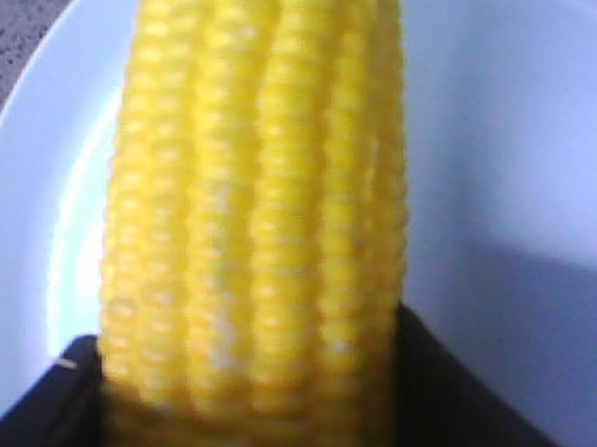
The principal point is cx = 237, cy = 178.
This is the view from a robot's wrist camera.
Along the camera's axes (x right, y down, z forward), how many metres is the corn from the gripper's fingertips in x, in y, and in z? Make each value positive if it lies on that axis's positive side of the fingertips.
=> [-0.001, -0.022, -0.028]
